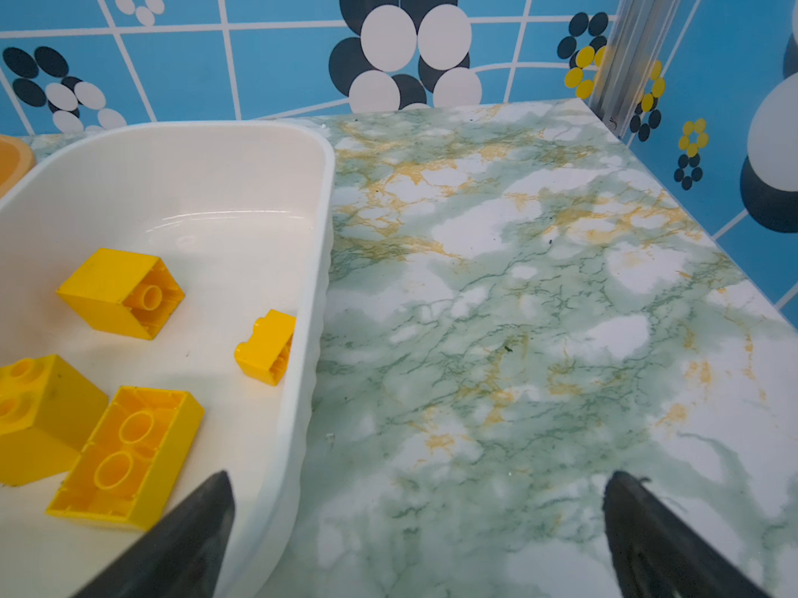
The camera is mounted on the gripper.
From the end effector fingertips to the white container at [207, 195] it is 9.7 inches.
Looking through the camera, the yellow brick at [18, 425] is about 5.7 inches away.
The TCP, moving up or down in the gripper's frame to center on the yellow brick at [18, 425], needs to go 1.0 inches down.
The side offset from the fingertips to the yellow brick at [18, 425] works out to 5.9 inches to the left.
